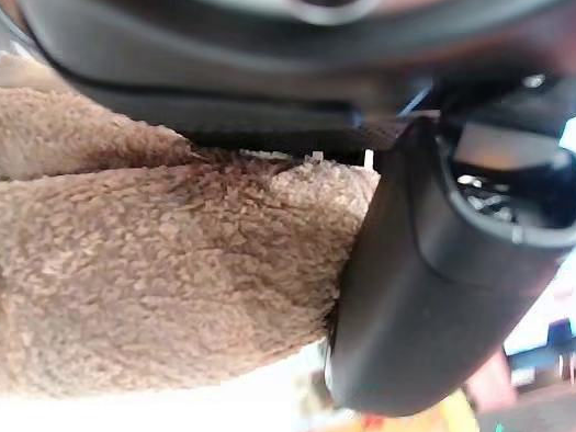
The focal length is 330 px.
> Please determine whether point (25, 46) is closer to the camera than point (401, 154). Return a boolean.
False
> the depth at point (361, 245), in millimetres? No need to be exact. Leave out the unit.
81
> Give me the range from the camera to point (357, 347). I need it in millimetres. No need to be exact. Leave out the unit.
85
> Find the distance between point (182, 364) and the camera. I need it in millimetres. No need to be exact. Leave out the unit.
86
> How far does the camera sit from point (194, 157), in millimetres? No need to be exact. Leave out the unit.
79
